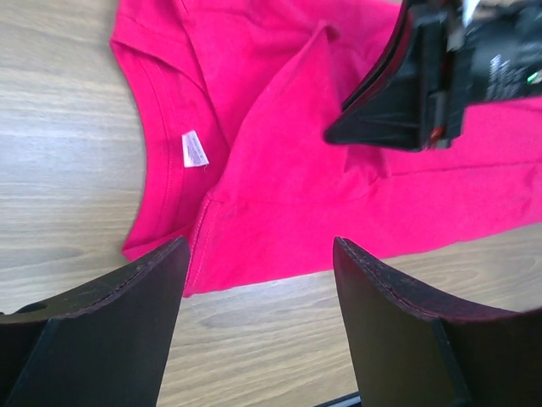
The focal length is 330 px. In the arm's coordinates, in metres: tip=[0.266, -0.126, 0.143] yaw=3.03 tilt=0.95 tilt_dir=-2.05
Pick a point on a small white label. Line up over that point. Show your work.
Small white label: at (195, 157)
Where the gripper would land: (199, 227)
Error right in the picture: about -0.001 m
Error up in the picture: about 0.052 m
Picture right, in the arm's axes = (cos(yaw), sin(yaw)) = (cos(3.03), sin(3.03)) = (-0.994, 0.111)
Picture up, in the arm's axes = (-sin(yaw), cos(yaw)) = (-0.111, -0.994)
Move = error right * picture right + error up * picture up = -0.001 * (-0.994, 0.111) + 0.052 * (-0.111, -0.994) = (-0.005, -0.052) m
New position = tip + move = (0.266, -0.126) + (-0.005, -0.052) = (0.261, -0.178) m
Length of the move = sqrt((-0.005)^2 + (-0.052)^2) = 0.052 m
Lined up before moving (within 0.02 m)? 0.052 >= 0.02, so no
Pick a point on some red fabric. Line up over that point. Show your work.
Red fabric: at (255, 74)
Where the gripper would land: (199, 227)
Error right in the picture: about 0.052 m
Error up in the picture: about 0.126 m
Picture right, in the arm's axes = (cos(yaw), sin(yaw)) = (cos(3.03), sin(3.03)) = (-0.994, 0.111)
Picture up, in the arm's axes = (-sin(yaw), cos(yaw)) = (-0.111, -0.994)
Move = error right * picture right + error up * picture up = 0.052 * (-0.994, 0.111) + 0.126 * (-0.111, -0.994) = (-0.066, -0.119) m
New position = tip + move = (0.266, -0.126) + (-0.066, -0.119) = (0.200, -0.245) m
Length of the move = sqrt((-0.066)^2 + (-0.119)^2) = 0.136 m
Lined up before moving (within 0.02 m)? 0.136 >= 0.02, so no
